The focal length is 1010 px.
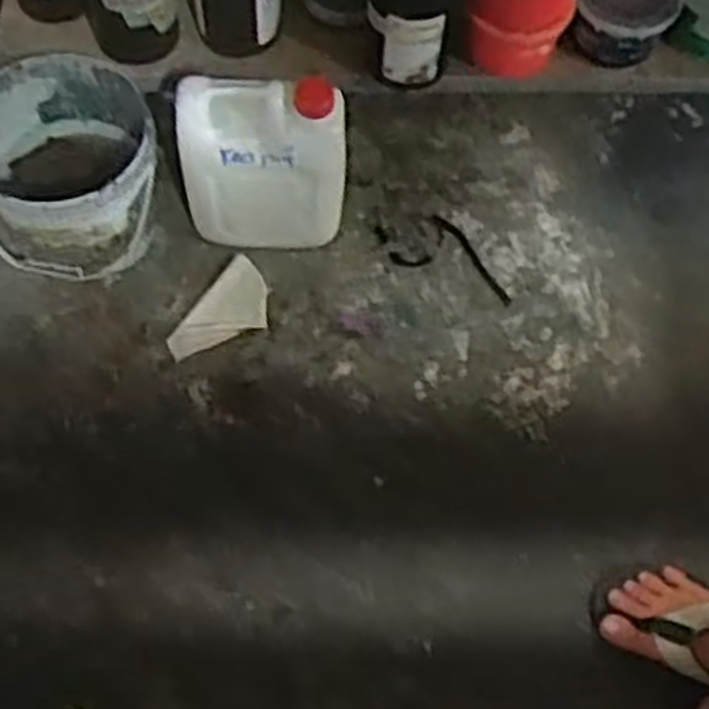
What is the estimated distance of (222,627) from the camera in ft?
3.703

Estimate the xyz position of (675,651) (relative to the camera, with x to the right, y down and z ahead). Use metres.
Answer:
(0.332, 0.306, 1.056)

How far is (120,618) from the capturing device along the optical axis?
1.131m

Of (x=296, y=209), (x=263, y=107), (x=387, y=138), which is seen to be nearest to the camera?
(x=263, y=107)

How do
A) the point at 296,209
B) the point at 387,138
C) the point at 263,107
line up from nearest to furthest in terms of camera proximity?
the point at 263,107 < the point at 296,209 < the point at 387,138

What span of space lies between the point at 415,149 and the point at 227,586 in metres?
0.642

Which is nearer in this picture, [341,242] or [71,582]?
[71,582]

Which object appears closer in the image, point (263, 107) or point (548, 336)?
point (263, 107)

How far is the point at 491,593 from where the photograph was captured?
113.7 cm

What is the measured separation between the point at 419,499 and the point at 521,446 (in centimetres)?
14.3

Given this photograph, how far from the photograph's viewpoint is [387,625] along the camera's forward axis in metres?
1.125

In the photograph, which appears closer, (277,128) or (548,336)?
(277,128)

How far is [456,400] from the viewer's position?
122.7cm

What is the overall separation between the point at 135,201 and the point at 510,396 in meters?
0.506

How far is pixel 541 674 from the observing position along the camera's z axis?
43.39 inches

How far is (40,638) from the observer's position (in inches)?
43.99

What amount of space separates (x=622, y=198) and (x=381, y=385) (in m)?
0.433

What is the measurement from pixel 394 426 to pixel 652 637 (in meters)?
0.366

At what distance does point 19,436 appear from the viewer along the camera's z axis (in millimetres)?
1198

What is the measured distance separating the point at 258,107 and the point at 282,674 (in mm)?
621

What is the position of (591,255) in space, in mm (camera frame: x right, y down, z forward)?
(306, -128, 1313)

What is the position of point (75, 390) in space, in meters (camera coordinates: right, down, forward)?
(-0.339, 0.044, 1.215)

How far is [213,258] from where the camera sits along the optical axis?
4.203ft
